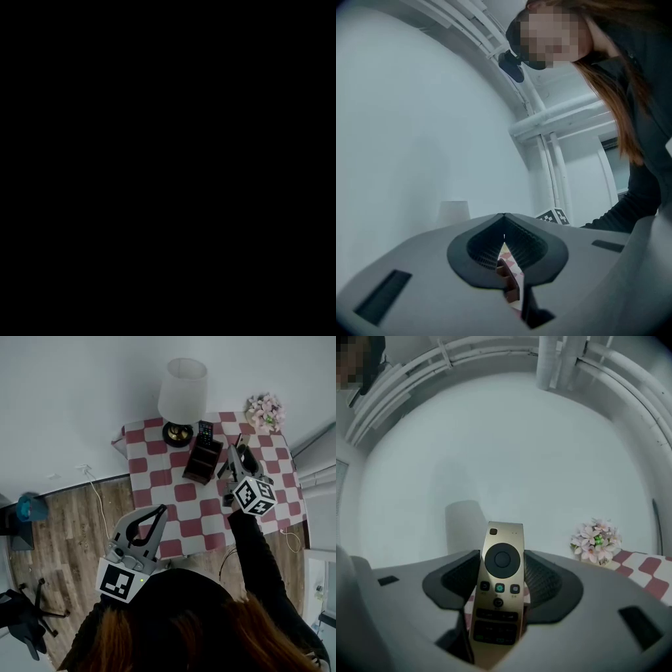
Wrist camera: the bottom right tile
- est. distance the spot at 542,548 to the spot at 445,424 (meters): 0.949
- the spot at 503,548 ↔ the spot at 537,496 distance (meters): 0.340
- the spot at 542,548 depth estimate (meters): 0.368
- the spot at 445,424 or the spot at 537,496 farther away: spot at 445,424
- the spot at 566,504 distance from lens (meters): 0.387
- closest to lens, the spot at 503,548 or the spot at 555,453: spot at 503,548
- the spot at 566,504–the spot at 555,453 distance (meters): 0.251
